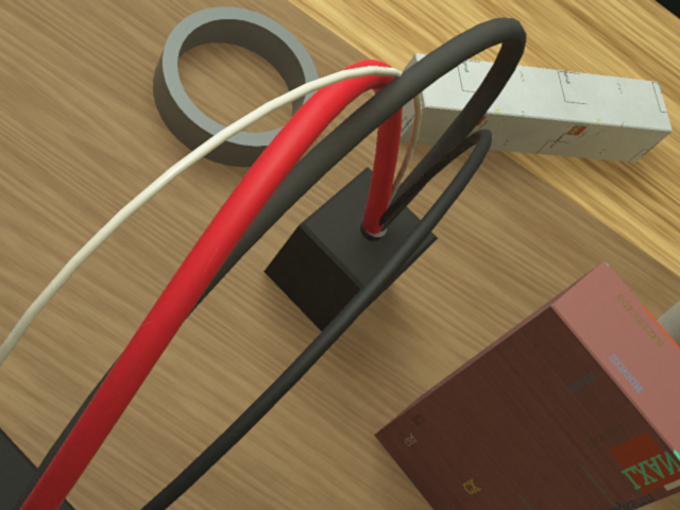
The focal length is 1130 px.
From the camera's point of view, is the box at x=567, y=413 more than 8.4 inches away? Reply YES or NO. YES.
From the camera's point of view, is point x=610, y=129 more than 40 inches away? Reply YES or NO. NO.
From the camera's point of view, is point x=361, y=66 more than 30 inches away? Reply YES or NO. NO.
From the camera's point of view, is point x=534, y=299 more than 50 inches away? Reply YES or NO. NO.
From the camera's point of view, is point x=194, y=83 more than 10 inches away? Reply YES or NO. YES.
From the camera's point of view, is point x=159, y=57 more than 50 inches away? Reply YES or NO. NO.
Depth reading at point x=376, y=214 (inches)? Around 21.9 inches.
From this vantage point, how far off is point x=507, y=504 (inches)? Around 21.3 inches.
